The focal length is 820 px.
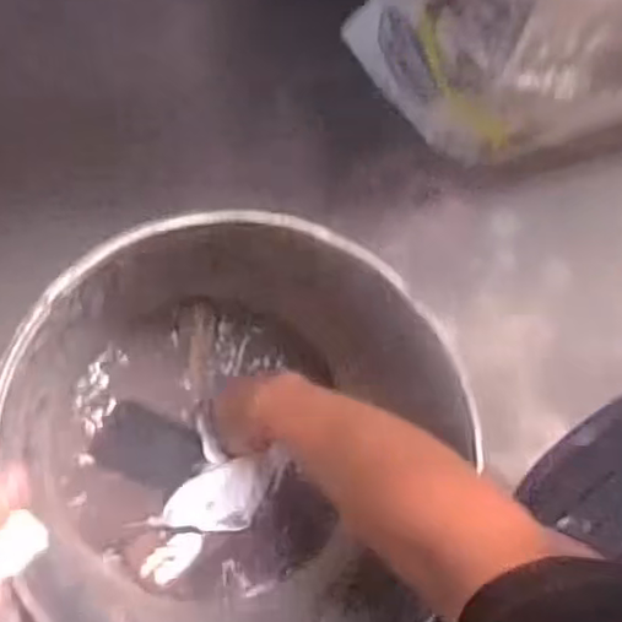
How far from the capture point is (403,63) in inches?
26.45

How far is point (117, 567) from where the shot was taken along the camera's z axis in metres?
0.69

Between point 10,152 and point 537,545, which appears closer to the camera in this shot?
point 537,545

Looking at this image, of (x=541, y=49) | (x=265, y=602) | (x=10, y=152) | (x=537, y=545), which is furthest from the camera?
(x=10, y=152)

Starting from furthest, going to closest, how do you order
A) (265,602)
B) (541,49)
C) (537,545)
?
(265,602), (541,49), (537,545)

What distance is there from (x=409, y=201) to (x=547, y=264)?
170 mm

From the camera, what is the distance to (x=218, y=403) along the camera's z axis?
0.68 m

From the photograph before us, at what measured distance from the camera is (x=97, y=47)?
0.90 metres

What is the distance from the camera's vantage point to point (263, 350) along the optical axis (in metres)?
0.74

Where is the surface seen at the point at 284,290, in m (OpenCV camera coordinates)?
(-0.024, -0.018, 0.728)

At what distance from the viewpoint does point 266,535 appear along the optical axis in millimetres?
727

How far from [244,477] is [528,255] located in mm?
417

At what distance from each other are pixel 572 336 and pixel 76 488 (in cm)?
55.8

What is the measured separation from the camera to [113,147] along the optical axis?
2.991 ft

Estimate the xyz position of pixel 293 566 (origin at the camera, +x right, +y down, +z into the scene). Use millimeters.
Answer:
(-15, 228, 724)

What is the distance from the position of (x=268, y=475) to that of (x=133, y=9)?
0.53 meters

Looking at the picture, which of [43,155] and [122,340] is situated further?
[43,155]

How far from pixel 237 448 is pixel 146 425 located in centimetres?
8.5

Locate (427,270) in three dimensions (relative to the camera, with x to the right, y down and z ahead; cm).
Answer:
(12.6, -4.4, 90.0)

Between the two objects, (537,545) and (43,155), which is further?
(43,155)

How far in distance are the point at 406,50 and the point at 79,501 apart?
450 mm

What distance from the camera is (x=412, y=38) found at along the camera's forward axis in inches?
24.81

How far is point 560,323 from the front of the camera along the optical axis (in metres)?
0.92
